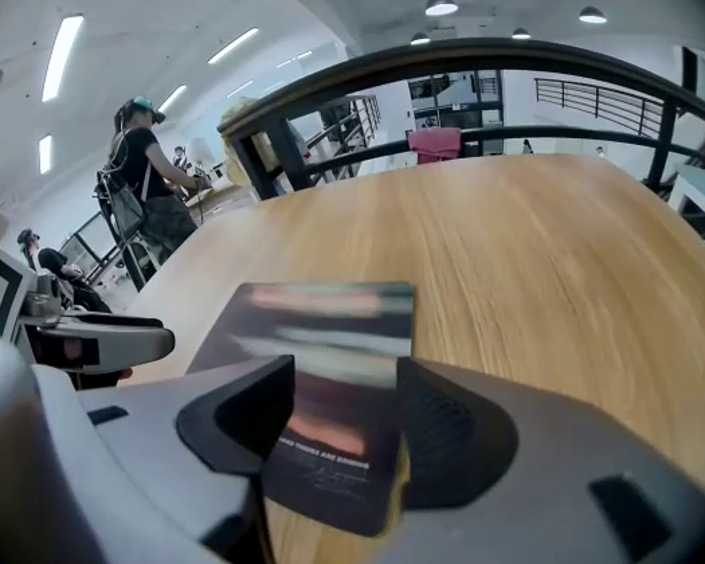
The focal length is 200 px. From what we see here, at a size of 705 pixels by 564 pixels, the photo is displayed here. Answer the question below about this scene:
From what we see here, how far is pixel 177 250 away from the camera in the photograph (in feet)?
1.549

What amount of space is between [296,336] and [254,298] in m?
0.092

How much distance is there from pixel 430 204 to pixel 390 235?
0.091 metres

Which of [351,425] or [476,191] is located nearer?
[351,425]

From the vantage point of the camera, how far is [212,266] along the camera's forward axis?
0.336 meters

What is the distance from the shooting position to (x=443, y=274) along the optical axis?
0.635 ft

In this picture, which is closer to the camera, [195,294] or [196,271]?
[195,294]

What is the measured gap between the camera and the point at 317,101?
0.387 meters

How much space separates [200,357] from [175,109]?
7004 mm

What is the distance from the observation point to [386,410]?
0.129m

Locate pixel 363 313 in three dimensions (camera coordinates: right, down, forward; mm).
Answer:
(10, 29, 187)

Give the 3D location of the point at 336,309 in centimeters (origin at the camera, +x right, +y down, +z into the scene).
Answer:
(-1.6, 2.7, 19.8)

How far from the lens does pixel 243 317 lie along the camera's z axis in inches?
8.79

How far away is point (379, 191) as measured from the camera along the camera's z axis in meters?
0.351

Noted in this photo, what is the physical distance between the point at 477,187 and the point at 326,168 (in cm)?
43.5

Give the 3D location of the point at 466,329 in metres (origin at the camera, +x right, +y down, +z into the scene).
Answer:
(0.092, 0.040, 0.152)

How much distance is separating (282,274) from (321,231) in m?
0.096

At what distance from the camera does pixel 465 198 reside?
0.270 m

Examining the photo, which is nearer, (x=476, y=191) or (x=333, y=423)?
(x=333, y=423)

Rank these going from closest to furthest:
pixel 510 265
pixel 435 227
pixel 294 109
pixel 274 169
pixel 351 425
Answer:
pixel 351 425
pixel 510 265
pixel 435 227
pixel 294 109
pixel 274 169

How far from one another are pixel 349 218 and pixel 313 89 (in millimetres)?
377

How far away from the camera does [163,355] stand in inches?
4.83

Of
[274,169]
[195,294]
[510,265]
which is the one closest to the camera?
[510,265]
